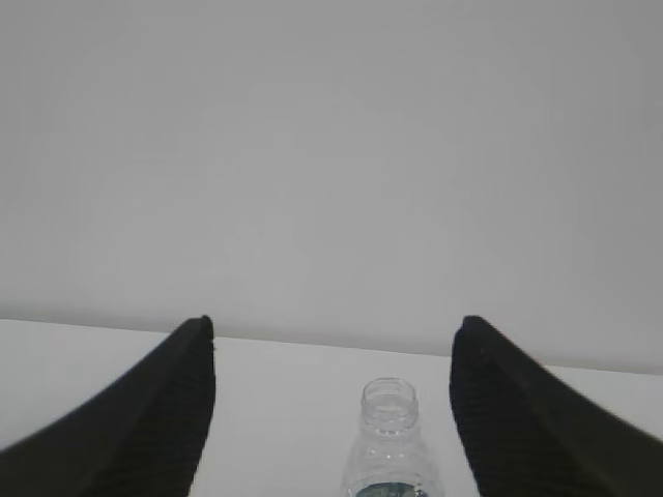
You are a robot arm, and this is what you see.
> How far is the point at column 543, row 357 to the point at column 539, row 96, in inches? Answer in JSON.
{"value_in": 11.5}
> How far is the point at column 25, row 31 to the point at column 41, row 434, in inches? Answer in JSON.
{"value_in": 22.8}
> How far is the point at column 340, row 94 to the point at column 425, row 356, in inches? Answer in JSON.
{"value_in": 12.0}
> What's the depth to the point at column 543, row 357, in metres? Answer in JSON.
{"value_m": 0.568}
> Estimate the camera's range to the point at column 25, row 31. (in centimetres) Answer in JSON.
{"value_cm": 52.7}
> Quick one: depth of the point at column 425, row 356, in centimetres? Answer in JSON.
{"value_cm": 57.7}
